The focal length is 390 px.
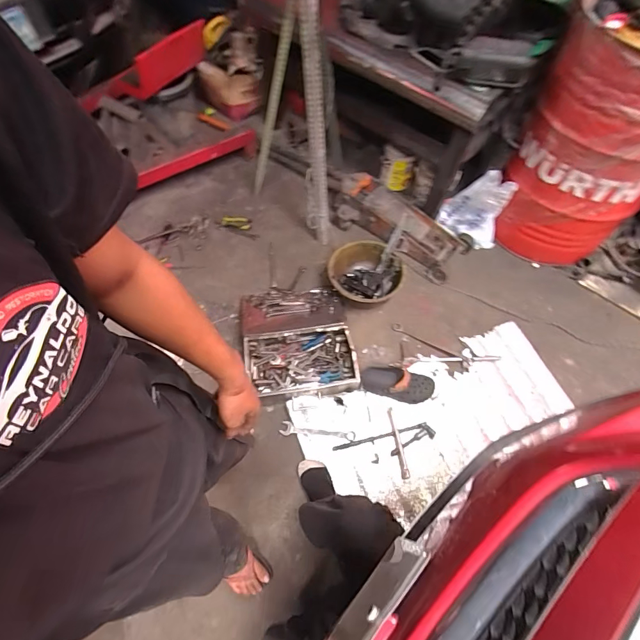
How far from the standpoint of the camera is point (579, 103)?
138.2 cm

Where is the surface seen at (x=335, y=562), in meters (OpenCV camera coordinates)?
(0.046, 0.743, 1.198)

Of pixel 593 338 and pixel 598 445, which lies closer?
pixel 598 445

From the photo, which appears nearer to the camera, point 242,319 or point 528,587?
point 528,587

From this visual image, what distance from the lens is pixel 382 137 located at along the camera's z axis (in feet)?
6.238

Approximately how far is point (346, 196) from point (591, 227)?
1.069 meters

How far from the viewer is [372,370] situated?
57.79 inches

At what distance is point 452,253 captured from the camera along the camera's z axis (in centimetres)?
183.1

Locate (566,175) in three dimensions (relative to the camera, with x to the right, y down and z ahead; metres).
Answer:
(0.963, -0.566, 1.529)

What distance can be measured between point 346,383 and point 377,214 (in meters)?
0.840

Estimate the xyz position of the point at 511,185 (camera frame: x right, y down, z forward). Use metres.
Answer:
(0.844, -0.593, 1.724)

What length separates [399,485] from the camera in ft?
4.308

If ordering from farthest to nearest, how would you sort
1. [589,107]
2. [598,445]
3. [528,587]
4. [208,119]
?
[208,119] > [589,107] > [598,445] > [528,587]

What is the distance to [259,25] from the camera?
1888 millimetres

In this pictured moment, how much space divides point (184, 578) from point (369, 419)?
2.918ft

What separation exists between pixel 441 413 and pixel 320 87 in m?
1.257

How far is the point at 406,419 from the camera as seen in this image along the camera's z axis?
1.420 meters

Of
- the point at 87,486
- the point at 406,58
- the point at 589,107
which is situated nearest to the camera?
the point at 87,486

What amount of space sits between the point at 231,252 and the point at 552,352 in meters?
1.455

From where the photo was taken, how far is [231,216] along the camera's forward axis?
193.3 cm

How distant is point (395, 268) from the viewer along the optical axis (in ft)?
5.489

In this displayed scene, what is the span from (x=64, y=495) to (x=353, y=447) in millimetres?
1211

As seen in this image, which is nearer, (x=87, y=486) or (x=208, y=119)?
(x=87, y=486)
